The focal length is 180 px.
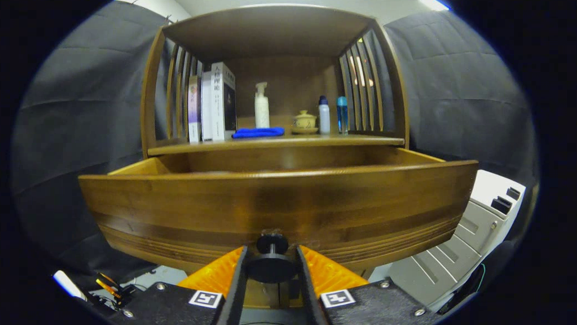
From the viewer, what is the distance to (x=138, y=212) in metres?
0.13

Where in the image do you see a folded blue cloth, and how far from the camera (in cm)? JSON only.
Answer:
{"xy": [258, 133], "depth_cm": 48.6}

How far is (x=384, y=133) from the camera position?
388 mm

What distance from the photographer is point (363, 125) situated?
0.51m

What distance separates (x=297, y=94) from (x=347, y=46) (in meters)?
0.29

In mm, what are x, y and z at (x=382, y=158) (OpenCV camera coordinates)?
(209, -14, 365)

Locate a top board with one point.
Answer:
(266, 26)

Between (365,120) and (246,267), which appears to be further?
(365,120)

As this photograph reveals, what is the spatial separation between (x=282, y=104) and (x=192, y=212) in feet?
1.88

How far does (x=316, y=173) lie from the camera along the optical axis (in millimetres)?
137

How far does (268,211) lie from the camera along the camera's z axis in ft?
0.46

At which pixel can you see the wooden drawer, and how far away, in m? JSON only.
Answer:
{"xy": [277, 201], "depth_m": 0.139}

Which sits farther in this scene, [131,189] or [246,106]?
[246,106]

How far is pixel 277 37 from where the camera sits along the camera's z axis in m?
0.43

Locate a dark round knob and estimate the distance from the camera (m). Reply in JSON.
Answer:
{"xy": [272, 259], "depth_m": 0.106}

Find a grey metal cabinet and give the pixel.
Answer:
(471, 231)

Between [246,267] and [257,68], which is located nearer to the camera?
[246,267]

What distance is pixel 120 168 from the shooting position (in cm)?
60.0

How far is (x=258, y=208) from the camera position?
0.457 ft

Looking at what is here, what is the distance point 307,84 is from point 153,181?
635mm

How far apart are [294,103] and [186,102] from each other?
36.9 cm

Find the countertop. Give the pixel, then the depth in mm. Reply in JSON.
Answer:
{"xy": [354, 140], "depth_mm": 308}

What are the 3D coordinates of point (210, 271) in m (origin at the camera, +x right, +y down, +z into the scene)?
(-0.049, 0.082, 0.090)
